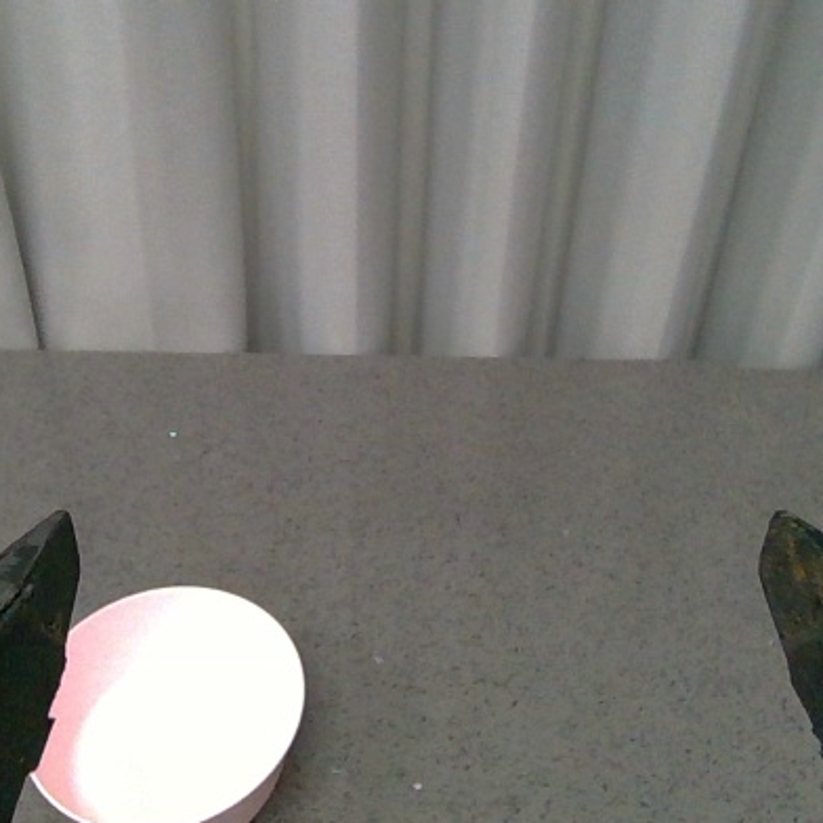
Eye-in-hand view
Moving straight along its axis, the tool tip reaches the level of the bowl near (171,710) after 19 cm.
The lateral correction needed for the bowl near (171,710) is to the left.
